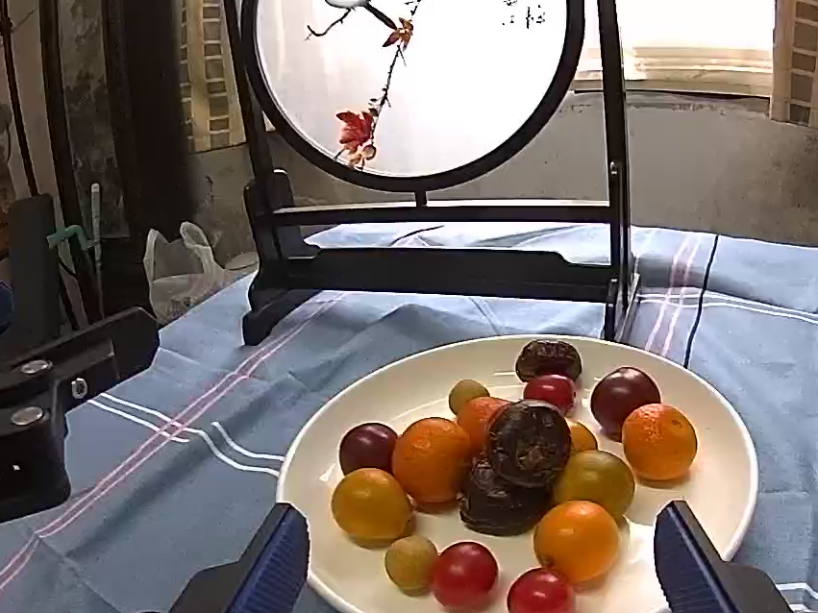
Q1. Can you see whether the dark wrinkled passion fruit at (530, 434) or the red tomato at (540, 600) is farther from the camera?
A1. dark wrinkled passion fruit

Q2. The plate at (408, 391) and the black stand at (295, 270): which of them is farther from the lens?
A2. black stand

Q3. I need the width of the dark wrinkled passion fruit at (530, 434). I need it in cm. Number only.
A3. 4.1

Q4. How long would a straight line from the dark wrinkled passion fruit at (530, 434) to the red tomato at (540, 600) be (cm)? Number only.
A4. 8.3

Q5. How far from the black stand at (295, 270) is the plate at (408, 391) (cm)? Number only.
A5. 25.6

